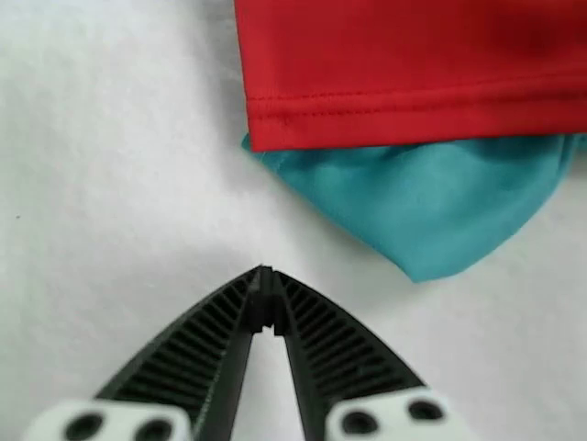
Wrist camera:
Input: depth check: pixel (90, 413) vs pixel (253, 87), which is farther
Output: Pixel (253, 87)
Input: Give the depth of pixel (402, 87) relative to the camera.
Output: Roughly 16.3 cm
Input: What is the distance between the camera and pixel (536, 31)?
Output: Roughly 15.9 cm
